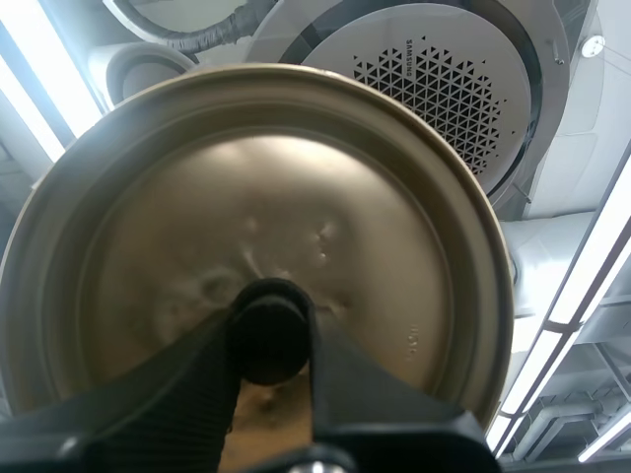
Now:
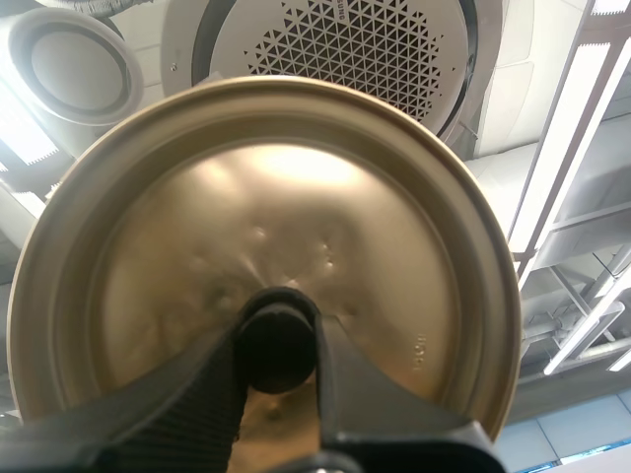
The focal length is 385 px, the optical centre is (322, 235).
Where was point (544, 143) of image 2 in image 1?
[601, 214]
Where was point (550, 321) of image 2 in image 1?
[589, 402]
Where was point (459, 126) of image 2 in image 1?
[513, 188]
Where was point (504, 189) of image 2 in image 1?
[551, 255]
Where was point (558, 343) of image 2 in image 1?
[597, 428]
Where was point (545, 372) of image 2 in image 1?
[579, 459]
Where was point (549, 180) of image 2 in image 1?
[602, 253]
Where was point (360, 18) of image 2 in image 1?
[426, 76]
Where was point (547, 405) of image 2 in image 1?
out of view
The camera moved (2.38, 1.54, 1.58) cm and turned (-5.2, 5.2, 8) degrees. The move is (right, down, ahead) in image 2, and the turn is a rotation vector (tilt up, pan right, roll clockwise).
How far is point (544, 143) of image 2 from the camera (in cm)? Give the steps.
Same point in image 1: (601, 214)
Lens distortion: small
Corrected for the turn = (601, 214) rotated by (5.2, -5.2, -8) degrees = (547, 146)
Disparity in x = 547 - 544 = 3 px, too small to triangulate
Estimated depth ~ 172.0 cm
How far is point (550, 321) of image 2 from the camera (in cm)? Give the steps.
Same point in image 1: (589, 402)
Lens distortion: small
Corrected for the turn = (589, 402) rotated by (5.2, -5.2, -8) degrees = (550, 321)
Disparity in x = 550 - 550 = 0 px, too small to triangulate
Estimated depth ~ 504.9 cm
